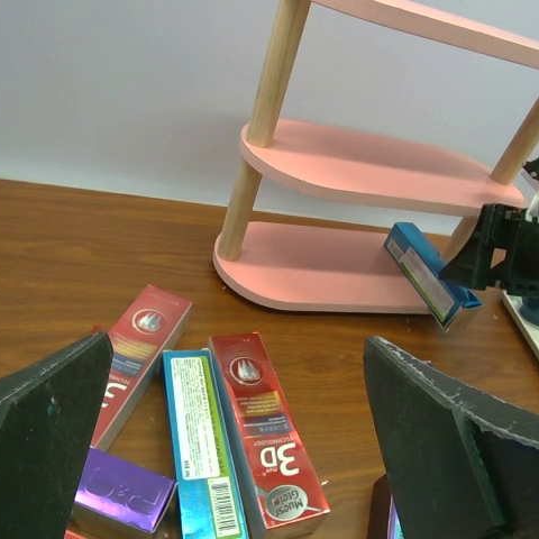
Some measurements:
Suppose you stand behind the camera facing the same way. Which shoulder, left or right, is the purple carton at (124, 500) closer to?
A. right
B. left
B. left

From the middle of the image, which direction, left or right, should a sideways sweep go so that it meets the purple carton at (124, 500) on its way to the border?
A. right
B. left
B. left

